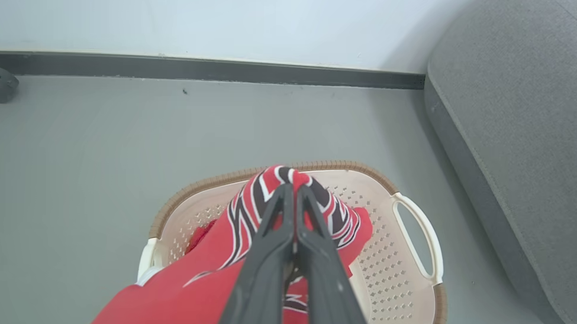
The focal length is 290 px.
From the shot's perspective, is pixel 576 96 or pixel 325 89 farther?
pixel 325 89

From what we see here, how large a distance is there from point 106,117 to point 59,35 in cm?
15.1

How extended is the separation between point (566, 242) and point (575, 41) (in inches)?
10.37

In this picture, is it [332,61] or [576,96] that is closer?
[576,96]

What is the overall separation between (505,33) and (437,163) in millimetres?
266

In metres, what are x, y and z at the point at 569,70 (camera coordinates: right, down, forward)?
(0.364, -0.120, 0.356)

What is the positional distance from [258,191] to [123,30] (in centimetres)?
50.7

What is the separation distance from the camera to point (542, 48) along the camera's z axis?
0.386 meters

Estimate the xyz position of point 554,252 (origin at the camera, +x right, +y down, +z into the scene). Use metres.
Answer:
(0.361, 0.121, 0.358)

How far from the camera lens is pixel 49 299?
348 millimetres

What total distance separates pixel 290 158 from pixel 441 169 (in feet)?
1.080

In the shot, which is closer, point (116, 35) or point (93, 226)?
point (93, 226)

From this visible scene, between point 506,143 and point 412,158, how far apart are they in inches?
7.51

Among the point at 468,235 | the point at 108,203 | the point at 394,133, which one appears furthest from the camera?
the point at 394,133

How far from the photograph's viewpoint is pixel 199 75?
58.6 centimetres

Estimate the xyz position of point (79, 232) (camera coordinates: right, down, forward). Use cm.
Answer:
(-30.1, 10.1, 39.9)

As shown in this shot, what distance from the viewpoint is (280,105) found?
604 mm

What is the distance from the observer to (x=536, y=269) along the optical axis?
1.246ft

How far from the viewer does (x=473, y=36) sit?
48.7cm

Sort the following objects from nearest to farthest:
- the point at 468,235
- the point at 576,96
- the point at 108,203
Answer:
1. the point at 576,96
2. the point at 108,203
3. the point at 468,235

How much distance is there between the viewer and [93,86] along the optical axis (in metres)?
0.539

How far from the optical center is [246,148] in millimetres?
530

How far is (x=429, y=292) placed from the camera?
1.021ft
